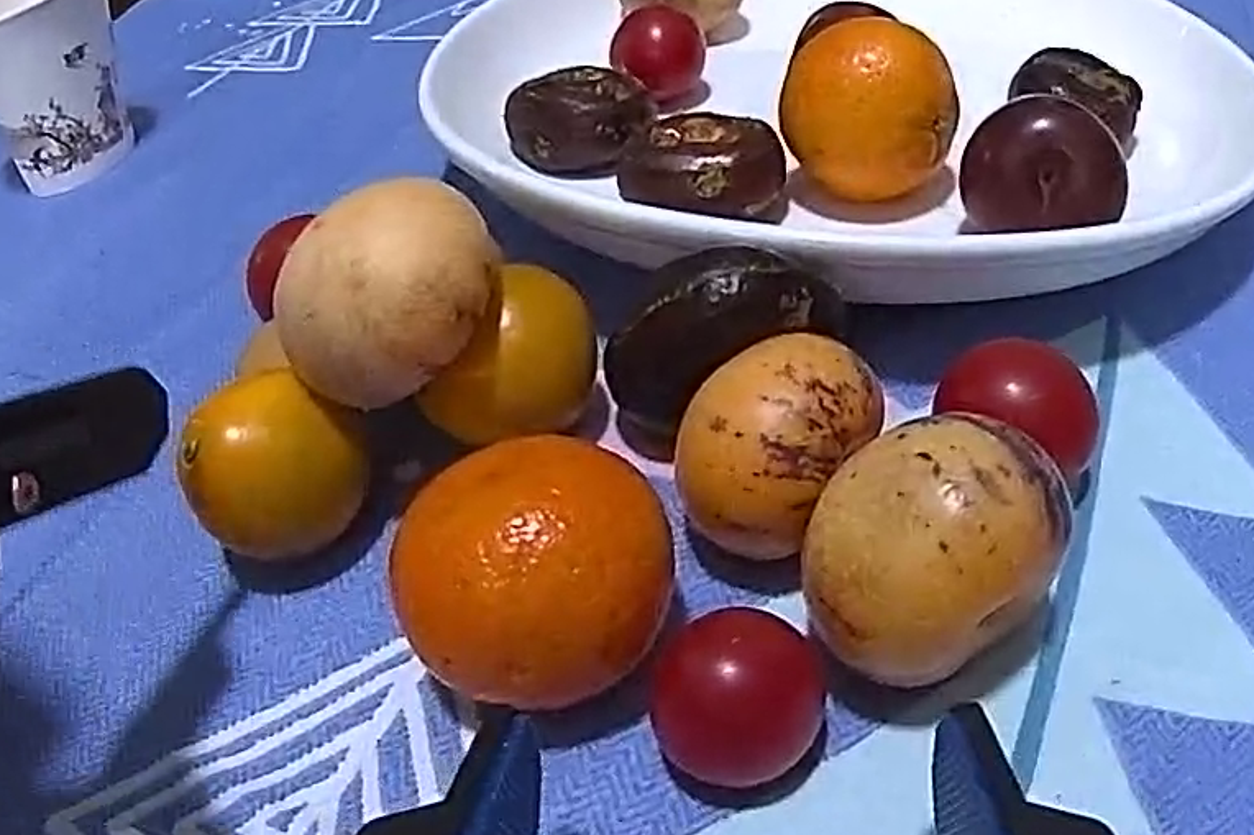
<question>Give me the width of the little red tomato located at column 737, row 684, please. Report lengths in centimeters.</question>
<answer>2.5 cm.</answer>
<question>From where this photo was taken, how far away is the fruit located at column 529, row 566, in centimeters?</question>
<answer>14.3 cm.</answer>
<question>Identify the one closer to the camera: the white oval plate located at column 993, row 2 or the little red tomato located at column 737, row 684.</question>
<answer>The little red tomato.</answer>
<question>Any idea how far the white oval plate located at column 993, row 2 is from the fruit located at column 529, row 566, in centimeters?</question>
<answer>30.7 cm.</answer>
